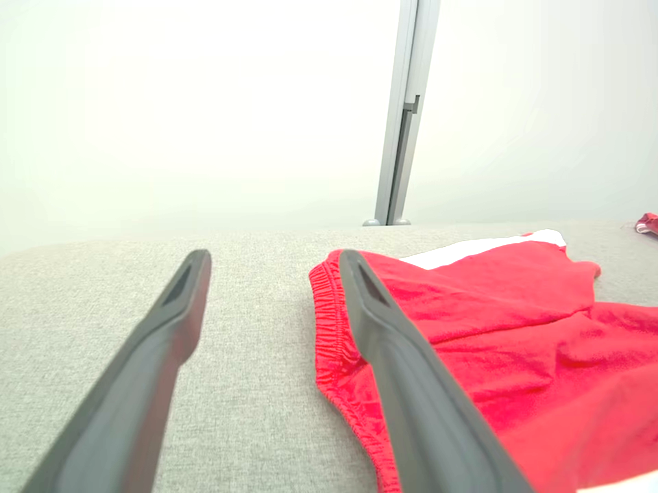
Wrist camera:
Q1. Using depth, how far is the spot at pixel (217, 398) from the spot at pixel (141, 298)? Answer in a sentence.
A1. I get 0.14 meters.

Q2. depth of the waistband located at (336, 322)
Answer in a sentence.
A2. The camera is 0.23 meters from the waistband located at (336, 322).

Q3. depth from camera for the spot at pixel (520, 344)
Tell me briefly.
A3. 0.24 meters.

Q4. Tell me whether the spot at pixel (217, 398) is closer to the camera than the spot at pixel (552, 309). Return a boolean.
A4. true

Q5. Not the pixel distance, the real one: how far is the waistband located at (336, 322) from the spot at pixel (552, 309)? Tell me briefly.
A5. Around 0.16 meters, point to point.

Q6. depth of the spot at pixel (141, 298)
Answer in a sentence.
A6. The depth is 0.30 meters.

